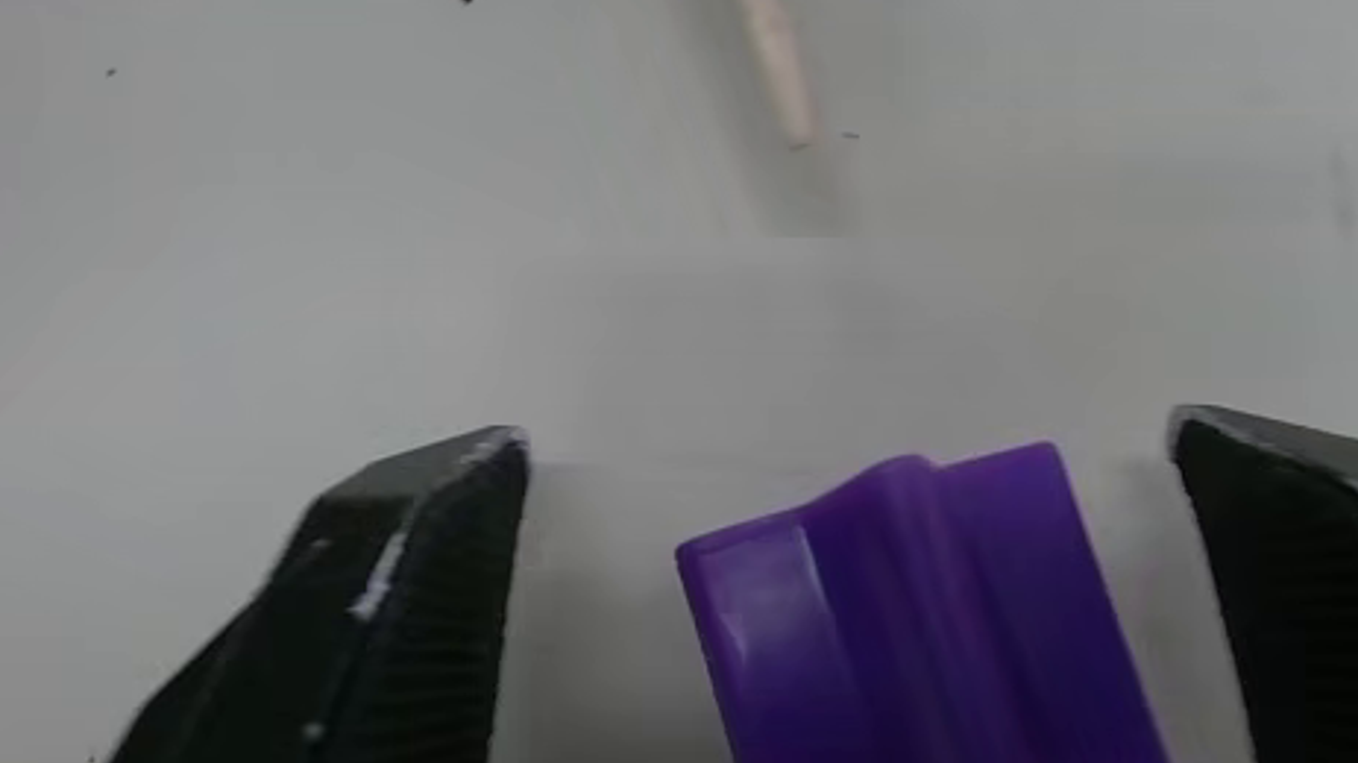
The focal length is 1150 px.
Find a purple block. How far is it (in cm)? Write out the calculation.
Location: (922, 664)
Edges: (730, 734), (1111, 607)
Size in pixels = sqrt((1111 - 730)**2 + (734 - 607)**2) = 402 px
Actual size ~ 3.1 cm
Distance from the camera = focal length * actual size / size in pixels = 1150 * 3.1 / 402 = 8.9 cm
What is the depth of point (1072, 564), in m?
0.089
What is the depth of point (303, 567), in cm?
7.1
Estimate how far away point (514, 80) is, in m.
0.125
